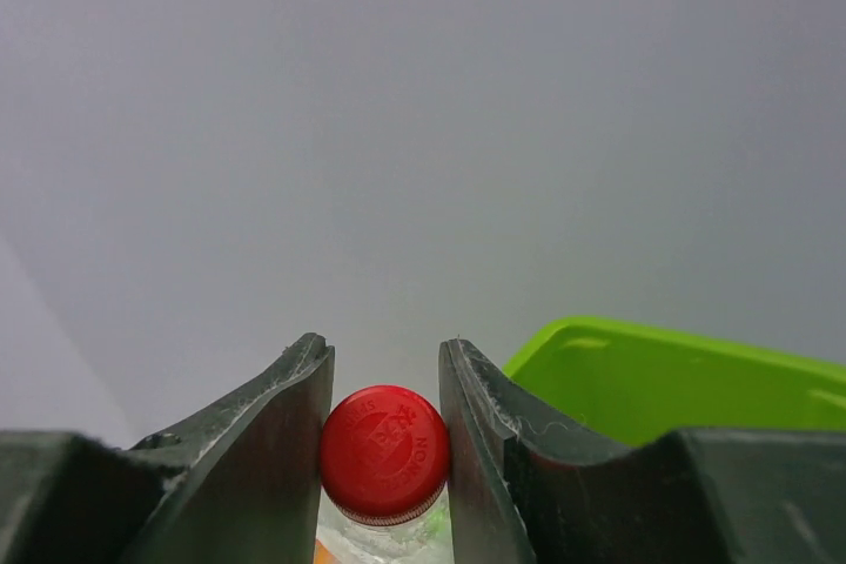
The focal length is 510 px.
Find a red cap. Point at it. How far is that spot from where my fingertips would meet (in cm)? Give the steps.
Where the fingertips would meet: pixel (384, 344), depth ≈ 14.9 cm
Red cap: pixel (385, 443), depth ≈ 11.3 cm
Ahead = object depth − fingertip depth = 11.3 − 14.9 = -3.6 cm
Right of the fingertips ≈ 0.1 cm
Down from the fingertips ≈ 1.8 cm
Total distance = √(ahead² + right² + down²) = √((-3.6)² + 0.1² + 1.8²) = 4.0 cm
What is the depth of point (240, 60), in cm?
61.9
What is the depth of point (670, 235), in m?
0.654
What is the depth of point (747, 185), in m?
0.610
